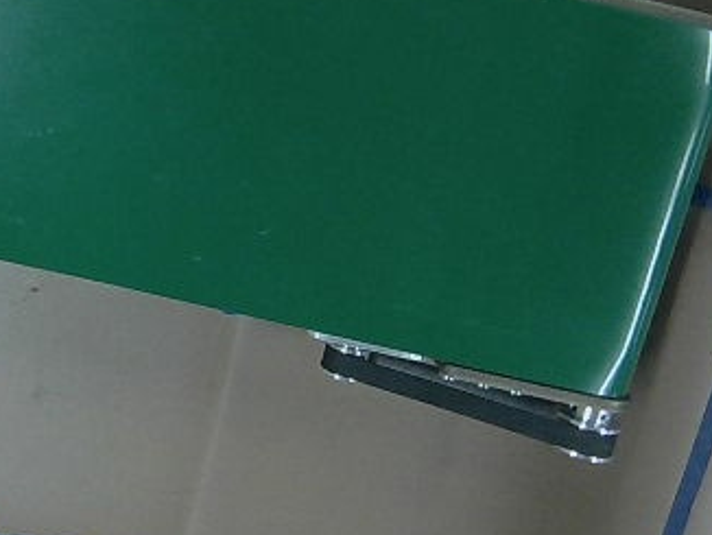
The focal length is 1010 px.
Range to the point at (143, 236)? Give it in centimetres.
39
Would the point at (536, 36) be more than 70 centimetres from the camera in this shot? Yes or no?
No.
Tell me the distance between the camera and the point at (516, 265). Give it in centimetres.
41
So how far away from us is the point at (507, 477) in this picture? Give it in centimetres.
51
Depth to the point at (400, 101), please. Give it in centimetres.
39
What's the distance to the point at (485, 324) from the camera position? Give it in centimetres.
41
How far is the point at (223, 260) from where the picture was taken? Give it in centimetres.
39
